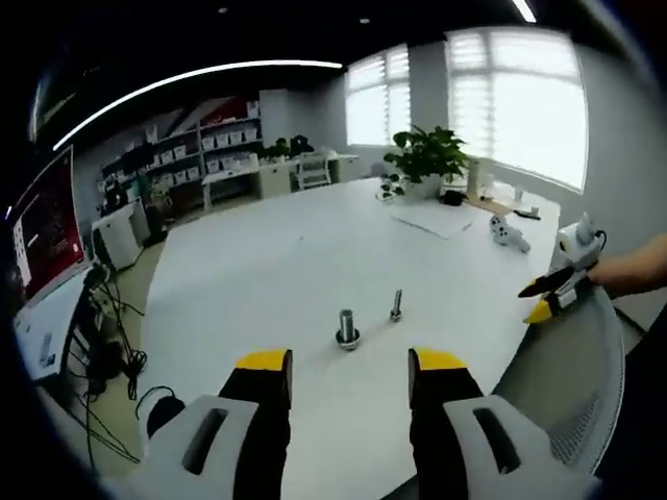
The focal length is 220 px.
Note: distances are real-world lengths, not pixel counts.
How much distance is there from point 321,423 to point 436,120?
3.136 meters

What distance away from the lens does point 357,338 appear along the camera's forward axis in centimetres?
31.5

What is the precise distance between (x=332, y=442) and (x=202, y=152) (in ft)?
17.015

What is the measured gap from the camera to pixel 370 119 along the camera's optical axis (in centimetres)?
346.7

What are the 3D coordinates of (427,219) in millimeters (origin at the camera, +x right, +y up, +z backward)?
(294, 126, -752)

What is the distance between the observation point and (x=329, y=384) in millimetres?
259

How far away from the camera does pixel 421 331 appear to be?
330 millimetres

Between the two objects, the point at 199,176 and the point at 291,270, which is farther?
the point at 199,176

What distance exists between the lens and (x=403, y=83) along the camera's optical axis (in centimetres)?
256.5

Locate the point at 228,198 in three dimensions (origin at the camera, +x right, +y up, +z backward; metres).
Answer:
(-2.370, 1.124, -3.902)

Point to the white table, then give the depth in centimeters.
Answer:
(262, 271), 50.3 centimeters

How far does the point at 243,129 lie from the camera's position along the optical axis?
406.7 cm

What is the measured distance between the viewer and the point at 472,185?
108.6 cm

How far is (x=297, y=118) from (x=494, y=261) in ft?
18.533

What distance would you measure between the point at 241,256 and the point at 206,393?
1.325 feet

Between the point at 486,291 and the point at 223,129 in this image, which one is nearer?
the point at 486,291

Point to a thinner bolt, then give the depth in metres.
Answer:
(396, 305), 0.340 metres

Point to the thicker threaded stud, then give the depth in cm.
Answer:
(347,330), 29.6 cm

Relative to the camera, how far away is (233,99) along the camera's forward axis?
12.321 ft

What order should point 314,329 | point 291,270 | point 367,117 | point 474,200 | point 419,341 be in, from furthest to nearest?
point 367,117 → point 474,200 → point 291,270 → point 314,329 → point 419,341
